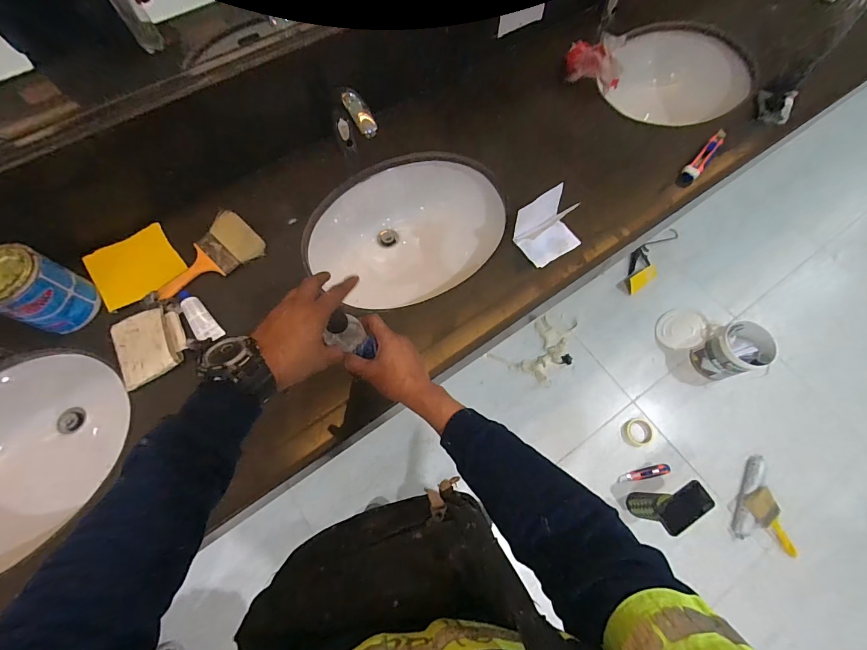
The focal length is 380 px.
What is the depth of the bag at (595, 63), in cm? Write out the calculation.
Edge pixels: (604, 32), (604, 93)
Physical span across the line of sight ≈ 13.5 cm
Span in the image = 93 - 32 = 61 px
Depth = focal length · physical span / span in the image = 380 · 13.5 / 61 = 84.1 cm
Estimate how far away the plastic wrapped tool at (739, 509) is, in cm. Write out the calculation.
Edge pixels: (759, 454), (735, 538)
Physical span across the line of sight ≈ 30.2 cm
Span in the image = √((759 - 735)² + (538 - 454)²) = 87 px
Depth = focal length · physical span / span in the image = 380 · 30.2 / 87 = 131.9 cm
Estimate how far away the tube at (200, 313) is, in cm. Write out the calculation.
Edge pixels: (181, 293), (218, 339)
Physical span across the line of sight ≈ 10.7 cm
Span in the image = √((218 - 181)² + (339 - 293)²) = 59 px
Depth = focal length · physical span / span in the image = 380 · 10.7 / 59 = 68.9 cm
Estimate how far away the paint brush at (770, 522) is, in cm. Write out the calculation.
Edge pixels: (752, 490), (796, 557)
Physical span across the line of sight ≈ 26.9 cm
Span in the image = √((796 - 752)² + (557 - 490)²) = 80 px
Depth = focal length · physical span / span in the image = 380 · 26.9 / 80 = 127.8 cm
